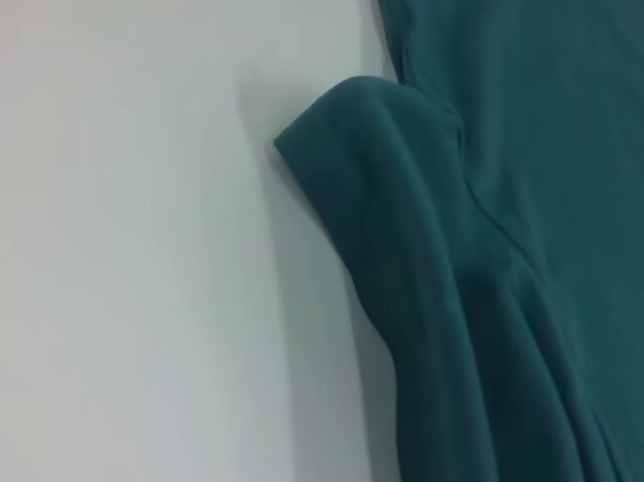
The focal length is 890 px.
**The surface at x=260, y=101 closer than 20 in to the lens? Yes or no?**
Yes.

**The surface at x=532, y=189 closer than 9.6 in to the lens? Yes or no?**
No.

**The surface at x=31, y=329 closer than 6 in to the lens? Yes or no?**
No.

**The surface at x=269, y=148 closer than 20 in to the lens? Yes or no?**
Yes.

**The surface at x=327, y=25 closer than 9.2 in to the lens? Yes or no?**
No.

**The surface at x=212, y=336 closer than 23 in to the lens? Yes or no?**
Yes.

